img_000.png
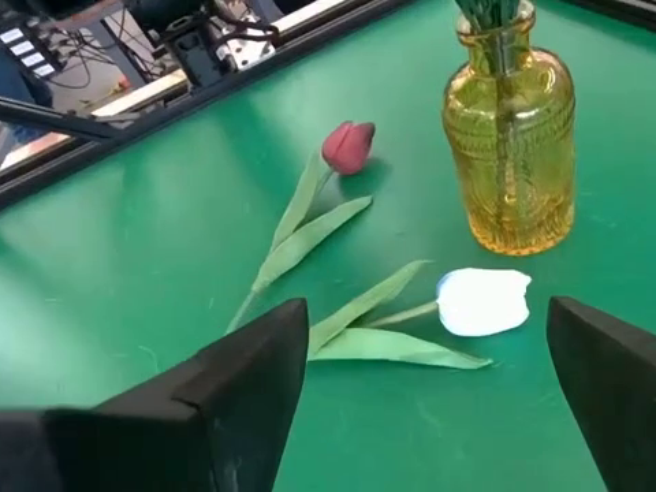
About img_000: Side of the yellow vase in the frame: right.
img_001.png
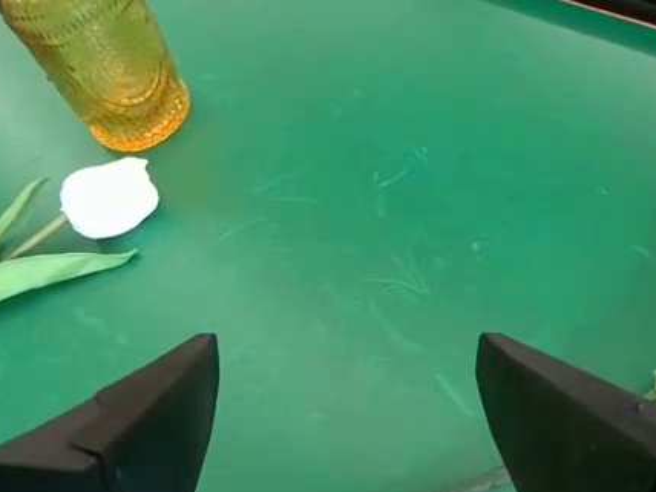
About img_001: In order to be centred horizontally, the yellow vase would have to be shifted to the right.
